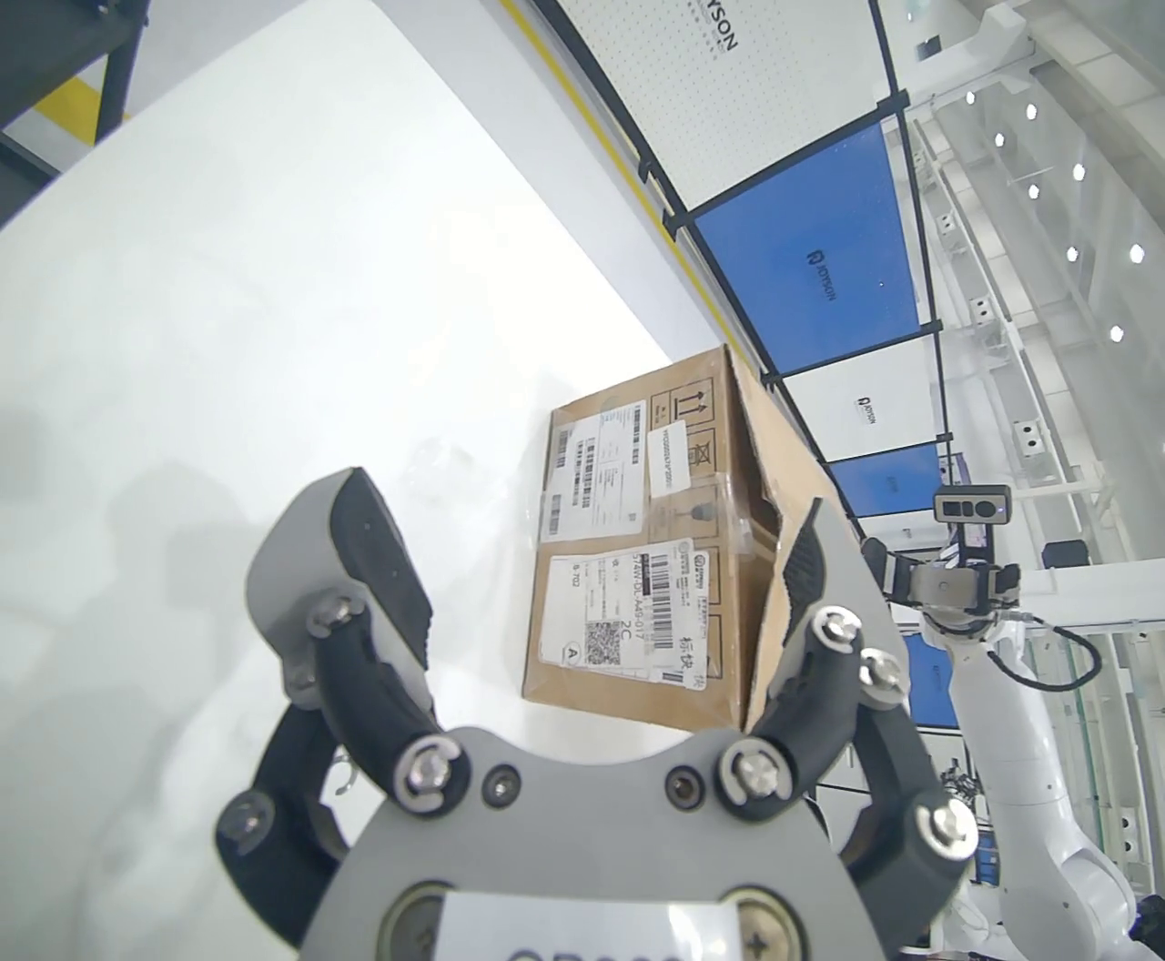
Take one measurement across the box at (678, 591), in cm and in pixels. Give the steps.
True size ≈ 23.3 cm
Edge pixels: (662, 724), (709, 352)
Size in pixels = √((709 - 662)² + (724 - 352)²) = 375 px
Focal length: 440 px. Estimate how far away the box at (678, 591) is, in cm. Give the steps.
Distance from the camera = focal length × true size / size in pixels = 440 × 23.3 / 375 = 27.3 cm
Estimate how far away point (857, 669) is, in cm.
7.7
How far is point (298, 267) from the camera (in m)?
0.239
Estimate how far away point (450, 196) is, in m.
0.338
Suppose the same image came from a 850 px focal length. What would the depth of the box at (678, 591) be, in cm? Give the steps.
Distance from the camera = focal length × true size / size in pixels = 850 × 23.3 / 375 = 52.8 cm
